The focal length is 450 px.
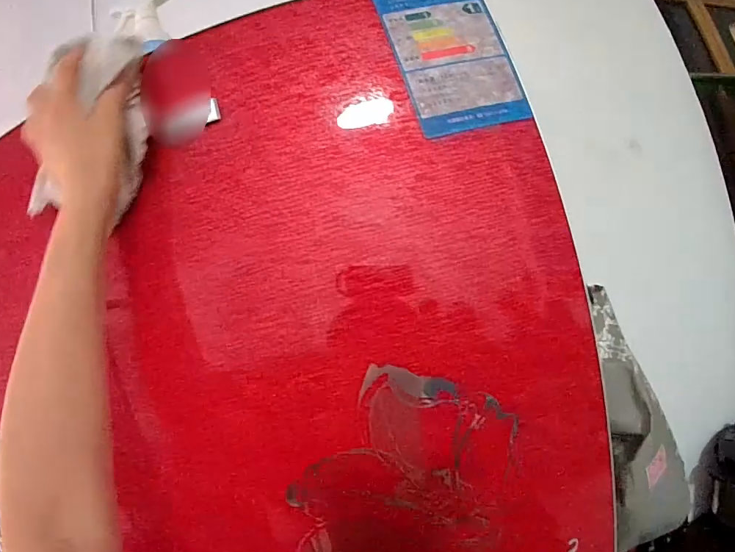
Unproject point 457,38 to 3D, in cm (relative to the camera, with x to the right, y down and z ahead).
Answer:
(7.8, -20.6, 34.6)

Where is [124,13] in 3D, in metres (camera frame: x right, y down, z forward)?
(-0.321, -0.366, 0.471)

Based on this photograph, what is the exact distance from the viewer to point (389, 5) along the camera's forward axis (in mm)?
346

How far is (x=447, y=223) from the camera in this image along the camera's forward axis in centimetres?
34.8

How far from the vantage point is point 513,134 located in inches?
13.74

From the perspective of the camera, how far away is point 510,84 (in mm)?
347

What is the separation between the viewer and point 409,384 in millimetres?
345

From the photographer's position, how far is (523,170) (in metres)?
0.349

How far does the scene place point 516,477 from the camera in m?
0.343

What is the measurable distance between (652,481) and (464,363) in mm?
247

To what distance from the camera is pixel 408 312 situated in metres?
0.344

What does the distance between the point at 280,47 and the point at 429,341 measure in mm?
275

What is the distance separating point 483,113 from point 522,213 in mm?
87

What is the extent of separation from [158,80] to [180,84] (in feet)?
0.085

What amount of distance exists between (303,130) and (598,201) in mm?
1694

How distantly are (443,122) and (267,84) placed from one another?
5.80 inches

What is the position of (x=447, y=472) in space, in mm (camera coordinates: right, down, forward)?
(67, 160, 343)

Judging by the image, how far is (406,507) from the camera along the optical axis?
13.46 inches
